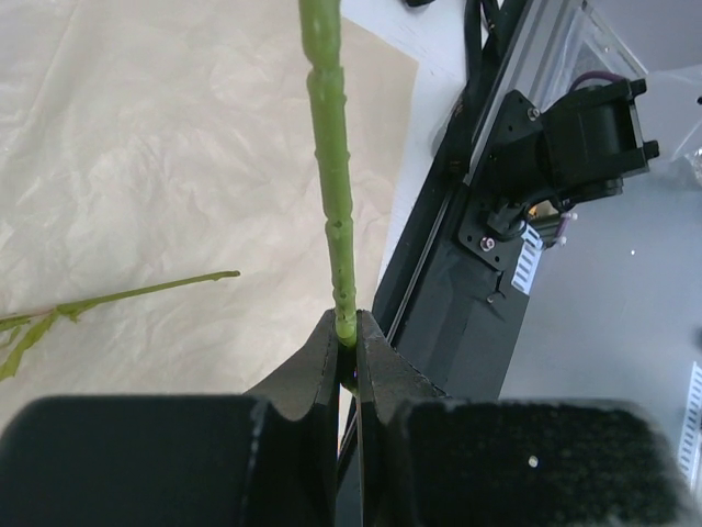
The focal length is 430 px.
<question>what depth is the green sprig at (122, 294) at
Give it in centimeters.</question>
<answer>27.8 centimeters</answer>
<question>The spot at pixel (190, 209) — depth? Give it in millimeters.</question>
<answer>307 millimeters</answer>
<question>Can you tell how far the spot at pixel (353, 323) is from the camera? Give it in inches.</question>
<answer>4.6 inches</answer>
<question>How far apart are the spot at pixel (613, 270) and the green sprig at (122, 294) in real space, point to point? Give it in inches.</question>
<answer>21.2 inches</answer>
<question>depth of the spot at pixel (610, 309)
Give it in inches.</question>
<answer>20.6 inches</answer>
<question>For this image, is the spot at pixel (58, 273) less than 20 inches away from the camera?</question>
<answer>yes</answer>
